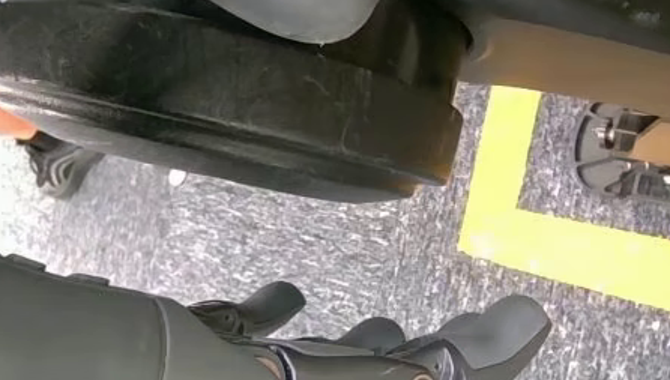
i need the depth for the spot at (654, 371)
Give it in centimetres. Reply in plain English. The depth of the spot at (654, 371) is 45.7 cm.
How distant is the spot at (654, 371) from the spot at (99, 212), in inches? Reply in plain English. The spot at (99, 212) and the spot at (654, 371) are 33.1 in apart.
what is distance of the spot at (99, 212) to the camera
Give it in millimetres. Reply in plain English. The estimated depth of the spot at (99, 212) from the camera is 1036 mm.
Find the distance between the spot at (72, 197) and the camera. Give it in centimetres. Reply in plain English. The spot at (72, 197) appears at a camera distance of 110.2 cm.
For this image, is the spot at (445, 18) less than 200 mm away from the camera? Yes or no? Yes.
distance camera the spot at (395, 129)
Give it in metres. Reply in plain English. Looking through the camera, the spot at (395, 129) is about 0.097 m away.
